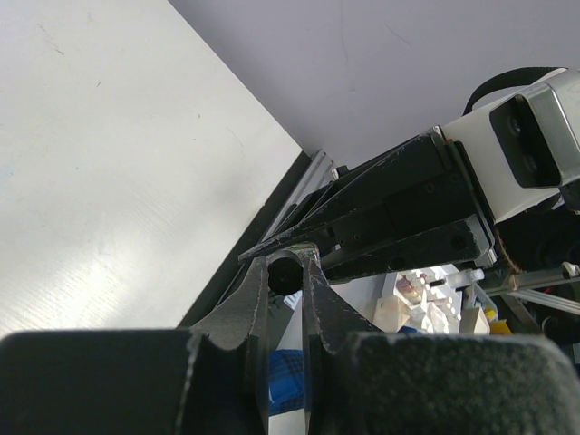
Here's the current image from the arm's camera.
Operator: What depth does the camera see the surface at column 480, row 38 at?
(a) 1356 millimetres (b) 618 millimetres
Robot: b
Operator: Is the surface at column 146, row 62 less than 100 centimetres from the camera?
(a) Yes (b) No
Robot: a
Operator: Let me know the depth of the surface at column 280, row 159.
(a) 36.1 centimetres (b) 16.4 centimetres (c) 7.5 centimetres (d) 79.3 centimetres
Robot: d
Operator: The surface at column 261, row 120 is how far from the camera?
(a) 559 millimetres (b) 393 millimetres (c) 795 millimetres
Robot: c
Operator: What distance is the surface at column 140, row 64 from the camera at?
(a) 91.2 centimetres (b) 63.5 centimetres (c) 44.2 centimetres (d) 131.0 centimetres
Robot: b
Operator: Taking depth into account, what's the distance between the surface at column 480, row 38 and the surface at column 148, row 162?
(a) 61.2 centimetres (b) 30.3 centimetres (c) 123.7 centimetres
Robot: a
